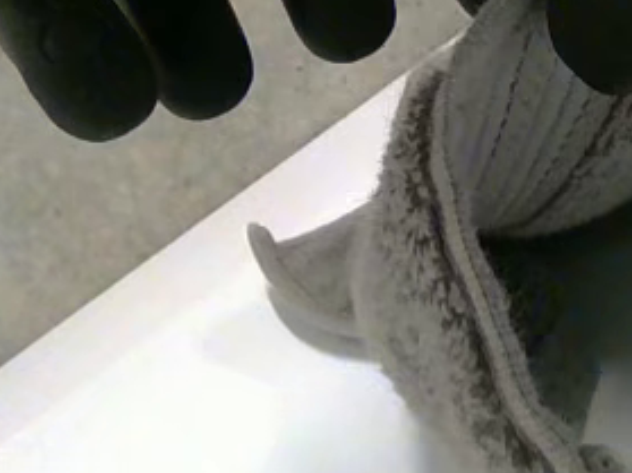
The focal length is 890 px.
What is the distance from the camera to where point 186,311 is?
0.50m

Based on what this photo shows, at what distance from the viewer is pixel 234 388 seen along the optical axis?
382mm

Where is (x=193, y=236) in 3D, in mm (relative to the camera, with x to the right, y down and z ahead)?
(-87, -2, 648)

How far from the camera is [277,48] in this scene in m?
0.66

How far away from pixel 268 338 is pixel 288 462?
101 millimetres

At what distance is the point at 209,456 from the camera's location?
346 millimetres

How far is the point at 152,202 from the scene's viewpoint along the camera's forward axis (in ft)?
2.19

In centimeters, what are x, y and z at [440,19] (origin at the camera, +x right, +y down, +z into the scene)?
(9.9, -17.2, 68.7)

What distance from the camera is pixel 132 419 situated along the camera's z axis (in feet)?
1.37

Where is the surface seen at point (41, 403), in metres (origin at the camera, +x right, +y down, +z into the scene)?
(-0.154, 0.093, 0.521)

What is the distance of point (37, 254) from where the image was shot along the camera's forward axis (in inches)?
25.90

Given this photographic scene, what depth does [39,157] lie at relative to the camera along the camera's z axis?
0.64 m

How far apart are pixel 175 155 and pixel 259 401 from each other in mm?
339

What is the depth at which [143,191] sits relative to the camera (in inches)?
26.16
